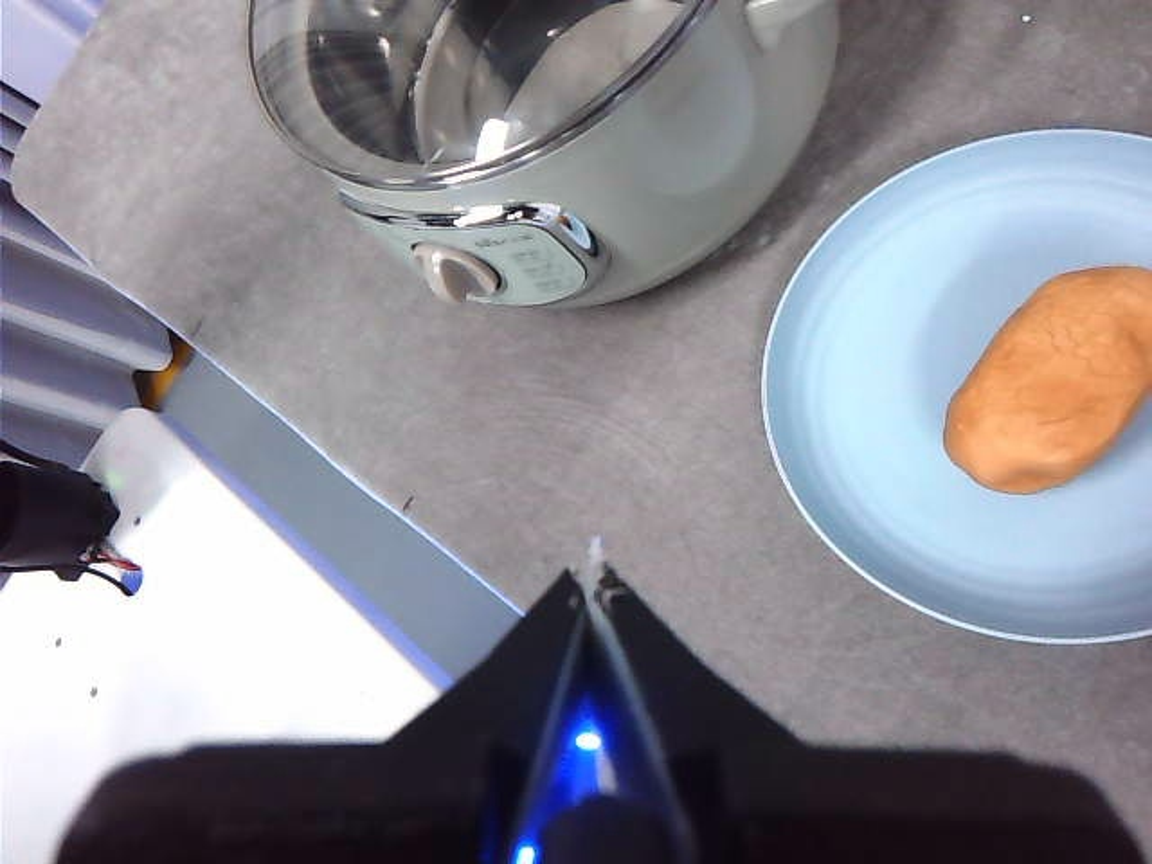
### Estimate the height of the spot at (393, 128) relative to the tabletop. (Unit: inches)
2.9

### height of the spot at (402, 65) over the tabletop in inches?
2.7

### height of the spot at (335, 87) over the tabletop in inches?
4.4

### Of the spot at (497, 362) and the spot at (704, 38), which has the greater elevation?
spot at (704, 38)

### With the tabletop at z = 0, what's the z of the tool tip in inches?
9.0

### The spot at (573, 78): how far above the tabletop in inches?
1.0

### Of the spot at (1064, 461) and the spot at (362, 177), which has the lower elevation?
spot at (1064, 461)

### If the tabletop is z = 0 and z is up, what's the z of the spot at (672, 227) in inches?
2.3

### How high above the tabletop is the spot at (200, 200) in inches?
0.0

